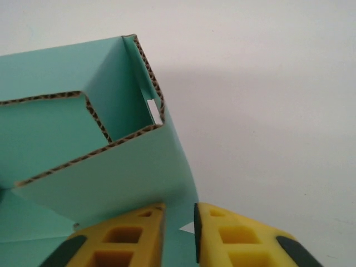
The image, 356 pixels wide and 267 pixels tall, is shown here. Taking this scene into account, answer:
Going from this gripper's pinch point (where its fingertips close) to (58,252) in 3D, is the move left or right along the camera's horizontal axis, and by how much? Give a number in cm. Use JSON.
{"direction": "left", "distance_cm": 3.3}

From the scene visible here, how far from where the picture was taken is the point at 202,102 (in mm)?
280

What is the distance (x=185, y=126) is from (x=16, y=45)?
0.372m

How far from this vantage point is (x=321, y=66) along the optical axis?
0.920ft

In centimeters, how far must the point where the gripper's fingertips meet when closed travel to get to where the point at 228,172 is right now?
14.7

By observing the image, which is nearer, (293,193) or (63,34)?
(293,193)

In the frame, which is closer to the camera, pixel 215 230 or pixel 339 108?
pixel 215 230

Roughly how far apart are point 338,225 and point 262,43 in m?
0.246

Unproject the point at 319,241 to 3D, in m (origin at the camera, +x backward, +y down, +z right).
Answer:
(-0.191, 0.096, 0.124)

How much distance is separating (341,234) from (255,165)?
92 mm

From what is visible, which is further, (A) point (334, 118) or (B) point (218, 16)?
(B) point (218, 16)

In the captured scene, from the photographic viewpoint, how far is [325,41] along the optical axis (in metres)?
0.300

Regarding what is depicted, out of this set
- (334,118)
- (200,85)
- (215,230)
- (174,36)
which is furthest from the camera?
(174,36)

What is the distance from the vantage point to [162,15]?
380mm

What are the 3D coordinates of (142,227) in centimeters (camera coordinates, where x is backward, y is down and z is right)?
(-7.1, 3.1, -1.2)

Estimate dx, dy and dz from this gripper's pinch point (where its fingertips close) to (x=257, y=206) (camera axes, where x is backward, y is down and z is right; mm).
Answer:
(-118, 36, 75)

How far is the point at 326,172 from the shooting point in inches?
8.55

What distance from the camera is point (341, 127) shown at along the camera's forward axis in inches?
9.36

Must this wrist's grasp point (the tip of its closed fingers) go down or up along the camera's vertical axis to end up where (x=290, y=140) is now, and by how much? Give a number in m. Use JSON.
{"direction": "up", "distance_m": 0.028}

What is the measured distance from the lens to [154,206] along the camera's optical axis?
0.086m

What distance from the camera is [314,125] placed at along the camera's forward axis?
0.243 meters

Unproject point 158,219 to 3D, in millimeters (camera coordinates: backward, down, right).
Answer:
(-77, 31, -7)

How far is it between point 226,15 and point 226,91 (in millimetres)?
159

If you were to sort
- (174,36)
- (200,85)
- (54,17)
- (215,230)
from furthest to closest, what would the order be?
(54,17) → (174,36) → (200,85) → (215,230)

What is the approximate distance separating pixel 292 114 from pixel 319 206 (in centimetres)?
10.4

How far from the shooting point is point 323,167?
0.721ft

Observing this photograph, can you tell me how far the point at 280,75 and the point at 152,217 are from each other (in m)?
0.271
